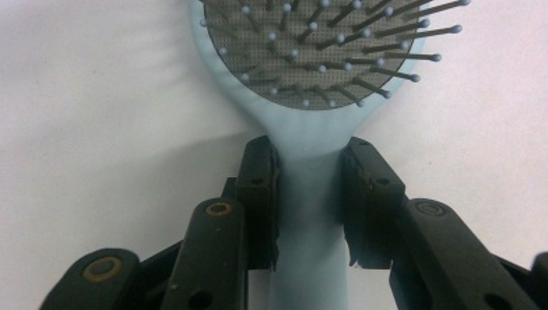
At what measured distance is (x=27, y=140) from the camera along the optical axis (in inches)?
4.02

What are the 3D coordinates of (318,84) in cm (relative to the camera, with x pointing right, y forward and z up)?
(1.2, 8.3, 1.9)

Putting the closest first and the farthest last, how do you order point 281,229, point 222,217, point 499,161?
point 222,217, point 281,229, point 499,161

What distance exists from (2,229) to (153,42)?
0.270 ft

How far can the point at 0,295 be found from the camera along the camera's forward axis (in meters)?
0.107

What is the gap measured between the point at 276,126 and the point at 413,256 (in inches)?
1.84

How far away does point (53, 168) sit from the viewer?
10.4 centimetres

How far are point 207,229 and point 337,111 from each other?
4.7 centimetres

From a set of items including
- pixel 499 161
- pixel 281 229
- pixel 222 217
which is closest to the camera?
pixel 222 217

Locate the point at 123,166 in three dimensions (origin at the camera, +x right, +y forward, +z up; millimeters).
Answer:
(-52, 105, -4)

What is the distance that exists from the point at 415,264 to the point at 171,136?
8.3 centimetres

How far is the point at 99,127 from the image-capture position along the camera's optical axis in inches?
4.06

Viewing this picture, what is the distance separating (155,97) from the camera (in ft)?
0.338

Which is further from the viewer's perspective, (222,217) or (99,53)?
(99,53)

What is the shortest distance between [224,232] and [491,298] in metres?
0.049

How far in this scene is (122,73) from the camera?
4.01 inches

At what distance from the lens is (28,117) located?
0.333ft

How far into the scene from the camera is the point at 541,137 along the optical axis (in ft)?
0.366

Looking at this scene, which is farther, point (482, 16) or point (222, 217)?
point (482, 16)

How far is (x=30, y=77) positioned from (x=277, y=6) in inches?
3.37

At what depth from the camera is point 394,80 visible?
0.083m

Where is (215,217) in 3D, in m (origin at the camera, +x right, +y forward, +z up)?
(-0.013, 0.069, -0.014)

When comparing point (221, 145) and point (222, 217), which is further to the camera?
point (221, 145)
